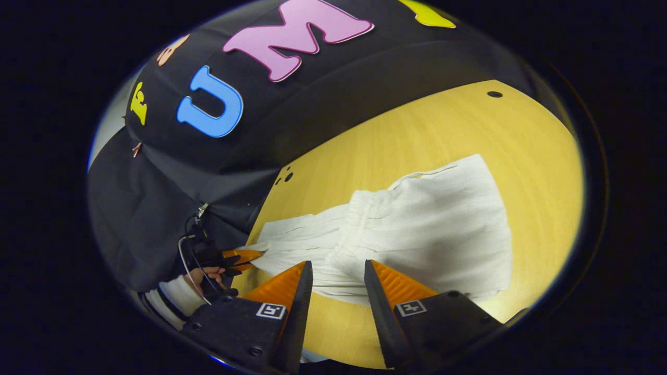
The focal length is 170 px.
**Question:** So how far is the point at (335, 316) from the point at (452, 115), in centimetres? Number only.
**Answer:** 55.3

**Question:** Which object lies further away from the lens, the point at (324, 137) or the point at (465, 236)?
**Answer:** point at (324, 137)

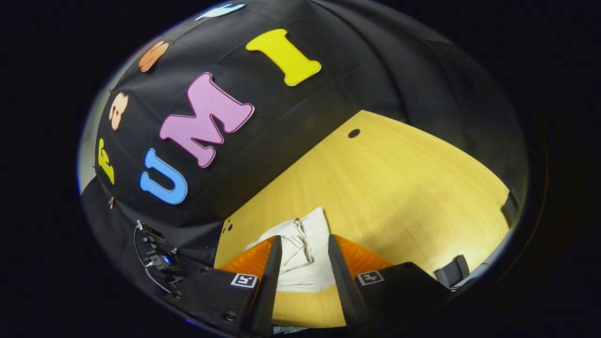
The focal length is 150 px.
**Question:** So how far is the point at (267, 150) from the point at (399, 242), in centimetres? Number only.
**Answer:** 59.3

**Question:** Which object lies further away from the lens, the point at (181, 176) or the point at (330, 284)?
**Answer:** point at (181, 176)

